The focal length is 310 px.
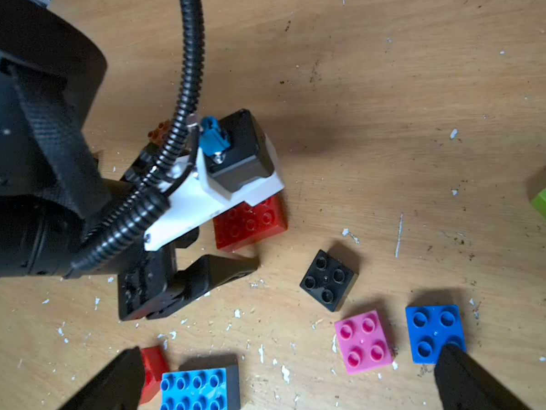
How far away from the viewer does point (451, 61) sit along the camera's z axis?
25.2cm

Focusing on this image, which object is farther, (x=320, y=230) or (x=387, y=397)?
(x=320, y=230)

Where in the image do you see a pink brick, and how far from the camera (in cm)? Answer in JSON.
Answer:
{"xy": [364, 341], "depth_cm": 21.2}

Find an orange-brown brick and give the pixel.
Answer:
(159, 132)

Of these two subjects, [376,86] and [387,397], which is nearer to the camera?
[387,397]

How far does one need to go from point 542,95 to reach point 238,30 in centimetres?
31.2

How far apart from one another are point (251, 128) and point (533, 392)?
0.725 ft

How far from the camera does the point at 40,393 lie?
35.1 centimetres

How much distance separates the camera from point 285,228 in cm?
27.3

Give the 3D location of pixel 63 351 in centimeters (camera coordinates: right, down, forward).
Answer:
(-23.0, 14.9, 35.3)

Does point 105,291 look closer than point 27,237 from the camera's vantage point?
No

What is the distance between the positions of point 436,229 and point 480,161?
0.058m

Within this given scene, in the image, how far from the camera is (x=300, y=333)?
0.818ft

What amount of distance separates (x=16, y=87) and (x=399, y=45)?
0.933 feet

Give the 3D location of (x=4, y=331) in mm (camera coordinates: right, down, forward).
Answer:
(-338, 147, 405)

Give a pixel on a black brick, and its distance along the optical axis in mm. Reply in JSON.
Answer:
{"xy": [329, 279], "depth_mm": 231}

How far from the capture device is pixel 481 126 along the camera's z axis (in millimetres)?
230

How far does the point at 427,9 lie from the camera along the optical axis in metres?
0.273

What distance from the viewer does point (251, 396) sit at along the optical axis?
254mm

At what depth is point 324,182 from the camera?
0.273 meters
